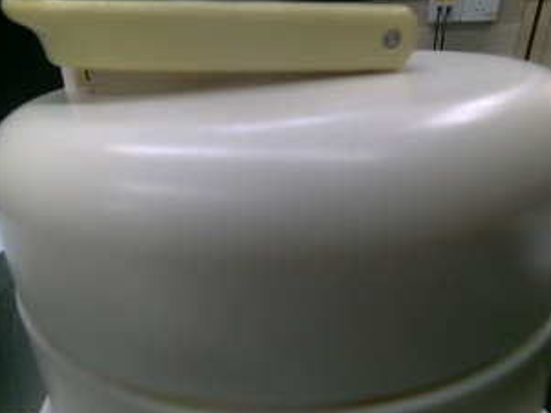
Query: Estimate the camera's range to the surface at (257, 52). Use centimeters.
Result: 6.0 centimetres
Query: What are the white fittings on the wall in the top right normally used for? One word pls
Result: Power
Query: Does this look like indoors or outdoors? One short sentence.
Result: It looks like an indoor space, with a wall in the background.
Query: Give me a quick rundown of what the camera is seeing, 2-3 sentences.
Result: A large, glossy, off-white rounded body fills most of the view, with a pale yellow bar or handle across its top. There's a small round metallic fastener near the bar's right end. Behind it is a wall with white electrical fittings and dark cables, and the image is a bit blurry.
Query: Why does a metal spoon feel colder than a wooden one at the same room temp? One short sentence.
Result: Metal conducts heat away from your hand faster than wood does.
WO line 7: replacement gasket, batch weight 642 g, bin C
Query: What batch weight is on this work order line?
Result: The batch weight is 642 g.
Query: I'd like the distance from the camera to the yellowish flip lever at (213, 35). Use centimeters.
Result: 5.7 centimetres
